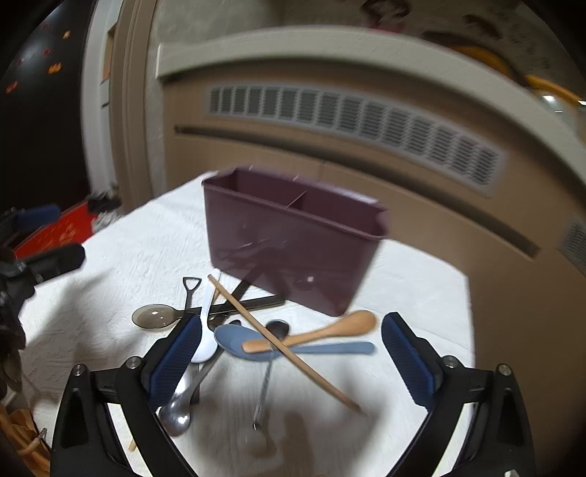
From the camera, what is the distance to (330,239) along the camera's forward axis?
0.20m

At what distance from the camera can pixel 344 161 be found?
367mm

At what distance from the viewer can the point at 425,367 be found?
6.3cm

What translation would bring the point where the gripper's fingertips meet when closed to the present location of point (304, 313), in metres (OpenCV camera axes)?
(0.012, 0.032, 0.104)

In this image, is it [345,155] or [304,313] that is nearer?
[304,313]

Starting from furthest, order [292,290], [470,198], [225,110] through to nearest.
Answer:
[225,110]
[470,198]
[292,290]

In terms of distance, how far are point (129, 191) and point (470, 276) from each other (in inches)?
35.21

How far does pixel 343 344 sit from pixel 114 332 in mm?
240

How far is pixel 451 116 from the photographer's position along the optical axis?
23.0 centimetres

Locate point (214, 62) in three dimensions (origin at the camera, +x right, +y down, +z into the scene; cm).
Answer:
(-16.4, -39.1, 33.7)

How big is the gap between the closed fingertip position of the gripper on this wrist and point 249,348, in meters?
0.08

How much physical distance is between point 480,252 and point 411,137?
9.17 inches

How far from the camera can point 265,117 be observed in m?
0.38

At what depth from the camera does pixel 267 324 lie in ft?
0.70

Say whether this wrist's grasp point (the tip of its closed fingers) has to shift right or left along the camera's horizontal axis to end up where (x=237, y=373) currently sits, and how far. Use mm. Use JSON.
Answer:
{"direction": "left", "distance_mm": 49}

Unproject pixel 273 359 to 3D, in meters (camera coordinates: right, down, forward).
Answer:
(-0.017, 0.100, 0.187)

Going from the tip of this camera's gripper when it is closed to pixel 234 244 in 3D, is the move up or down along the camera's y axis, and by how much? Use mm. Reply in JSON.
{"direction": "up", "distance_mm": 41}

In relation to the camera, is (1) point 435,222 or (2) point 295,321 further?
(1) point 435,222

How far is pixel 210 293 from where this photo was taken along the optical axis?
23.8 centimetres

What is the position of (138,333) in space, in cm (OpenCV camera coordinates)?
(-15.9, 8.7, 18.2)

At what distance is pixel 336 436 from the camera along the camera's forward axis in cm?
13.4

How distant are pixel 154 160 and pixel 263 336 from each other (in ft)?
2.11

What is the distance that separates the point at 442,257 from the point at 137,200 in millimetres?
793

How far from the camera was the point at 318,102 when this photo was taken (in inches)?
12.73

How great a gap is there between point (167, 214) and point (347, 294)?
326 mm

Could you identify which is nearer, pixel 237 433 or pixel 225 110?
pixel 237 433

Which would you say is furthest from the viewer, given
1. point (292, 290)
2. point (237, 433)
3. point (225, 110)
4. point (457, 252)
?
point (225, 110)
